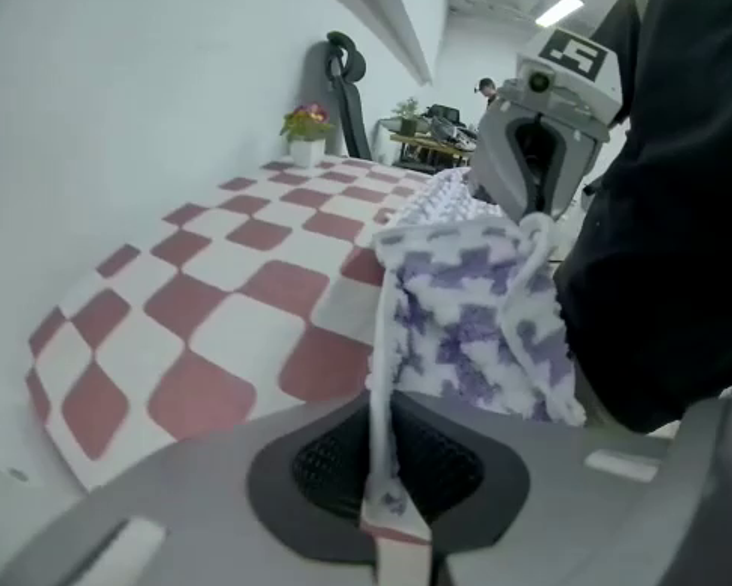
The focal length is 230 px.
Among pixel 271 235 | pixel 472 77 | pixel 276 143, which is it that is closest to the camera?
pixel 271 235

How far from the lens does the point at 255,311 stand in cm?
20.6

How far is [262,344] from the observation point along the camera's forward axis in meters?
0.184

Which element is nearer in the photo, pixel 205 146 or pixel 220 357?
pixel 220 357

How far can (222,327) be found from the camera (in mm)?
188

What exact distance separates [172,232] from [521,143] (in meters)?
0.436

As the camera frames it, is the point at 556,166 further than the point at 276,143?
No

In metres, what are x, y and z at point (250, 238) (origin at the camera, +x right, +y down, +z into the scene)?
(-0.156, -0.071, 0.283)

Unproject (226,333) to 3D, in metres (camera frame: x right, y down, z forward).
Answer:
(-0.124, 0.037, 0.185)

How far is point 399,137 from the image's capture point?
4.313 ft

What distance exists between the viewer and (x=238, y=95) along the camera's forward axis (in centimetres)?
38.9

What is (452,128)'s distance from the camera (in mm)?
1252

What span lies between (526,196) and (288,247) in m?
0.256

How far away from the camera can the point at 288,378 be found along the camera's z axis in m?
0.167

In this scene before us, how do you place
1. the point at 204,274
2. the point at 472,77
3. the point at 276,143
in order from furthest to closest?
the point at 472,77
the point at 276,143
the point at 204,274

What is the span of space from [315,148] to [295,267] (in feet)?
1.297

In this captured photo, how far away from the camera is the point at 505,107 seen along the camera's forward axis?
128 mm

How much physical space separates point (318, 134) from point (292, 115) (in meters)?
0.075

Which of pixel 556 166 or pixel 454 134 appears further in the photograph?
pixel 454 134

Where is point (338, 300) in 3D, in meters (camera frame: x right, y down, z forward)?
(-0.028, 0.008, 0.225)

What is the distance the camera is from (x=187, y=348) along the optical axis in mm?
169

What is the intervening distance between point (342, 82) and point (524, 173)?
27.37 inches

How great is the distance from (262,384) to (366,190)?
40.6 cm
